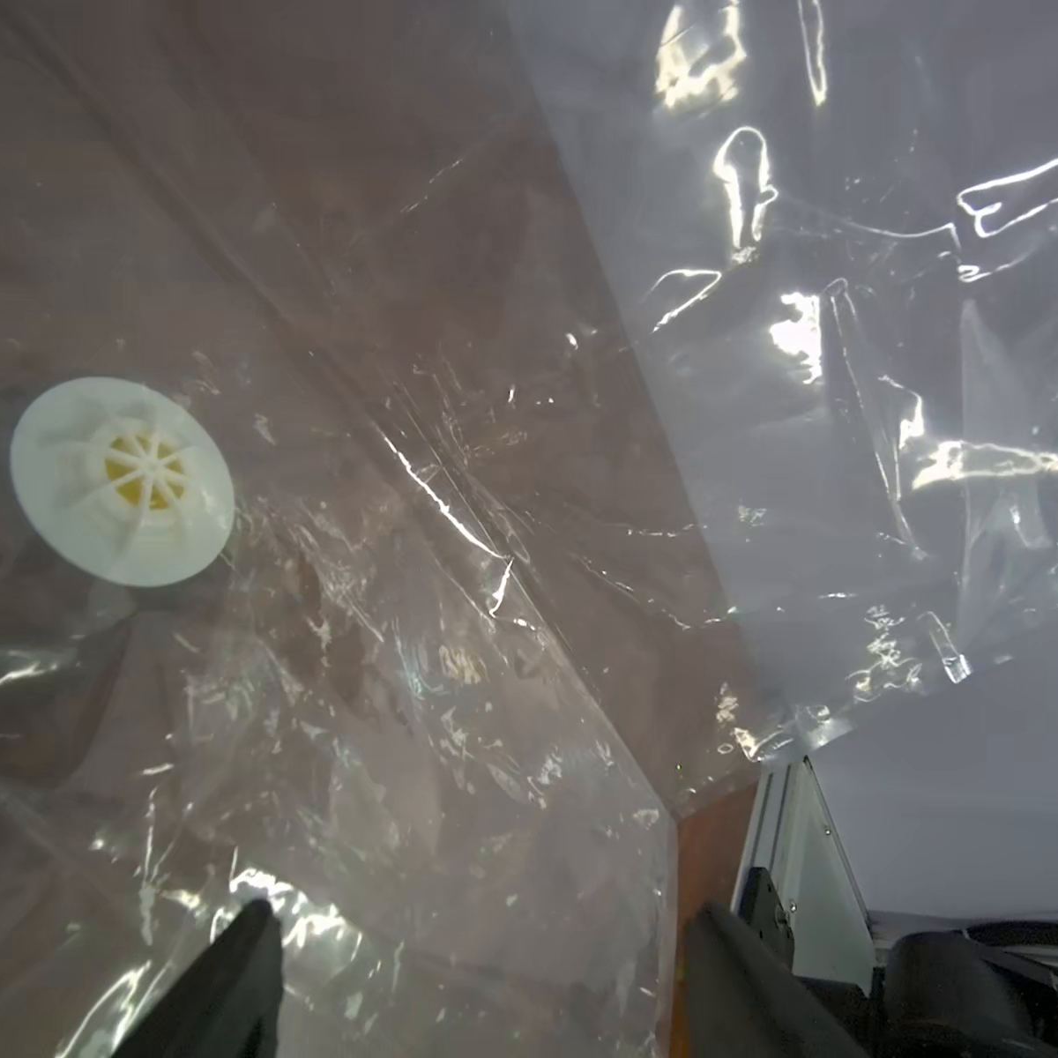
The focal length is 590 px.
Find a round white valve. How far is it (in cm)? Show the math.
Position in the image: (122, 479)
Opposite edges: (54, 549), (189, 414)
Size in pixels = √((189 − 54)² + (549 − 414)²) = 191 px
Real size ≈ 4.8 cm
Distance from the camera = focal length × real size ÷ size in pixels = 590 × 4.8 ÷ 191 = 14.8 cm
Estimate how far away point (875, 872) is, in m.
0.613
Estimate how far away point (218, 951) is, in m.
0.078
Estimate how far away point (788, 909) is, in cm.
44.9
